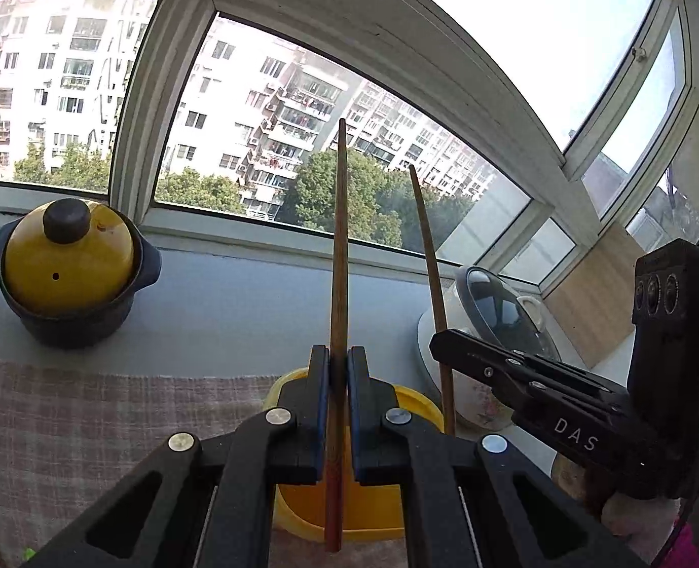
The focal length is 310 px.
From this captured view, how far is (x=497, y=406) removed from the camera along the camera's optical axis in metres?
0.379

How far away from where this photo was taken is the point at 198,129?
0.337 metres

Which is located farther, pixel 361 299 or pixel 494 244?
pixel 494 244

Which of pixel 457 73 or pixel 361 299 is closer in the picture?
pixel 457 73

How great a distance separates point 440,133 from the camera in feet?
1.600

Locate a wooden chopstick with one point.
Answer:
[338,239]

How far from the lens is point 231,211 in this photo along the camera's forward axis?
18.01 inches

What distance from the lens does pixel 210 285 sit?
38.1cm

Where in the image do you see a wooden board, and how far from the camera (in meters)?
[593,305], 1.105 meters

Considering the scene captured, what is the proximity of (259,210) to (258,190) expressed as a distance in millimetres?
39

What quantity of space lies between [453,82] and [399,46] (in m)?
0.103

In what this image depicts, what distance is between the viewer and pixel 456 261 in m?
0.850

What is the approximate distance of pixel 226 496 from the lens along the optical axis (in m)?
0.051

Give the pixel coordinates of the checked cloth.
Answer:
(56, 422)

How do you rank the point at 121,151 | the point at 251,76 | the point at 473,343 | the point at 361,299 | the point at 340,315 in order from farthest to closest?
the point at 361,299
the point at 251,76
the point at 121,151
the point at 473,343
the point at 340,315

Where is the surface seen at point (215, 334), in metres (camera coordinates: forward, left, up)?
(0.336, 0.155, -0.060)

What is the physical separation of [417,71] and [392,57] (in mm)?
42

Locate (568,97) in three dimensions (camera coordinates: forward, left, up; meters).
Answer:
(0.507, -0.531, 0.438)

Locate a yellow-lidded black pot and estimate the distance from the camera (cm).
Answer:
[69, 275], 17.8 cm

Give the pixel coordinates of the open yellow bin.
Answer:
(372, 512)

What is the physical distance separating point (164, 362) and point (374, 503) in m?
0.248

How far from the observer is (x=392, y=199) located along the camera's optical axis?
1.882 ft
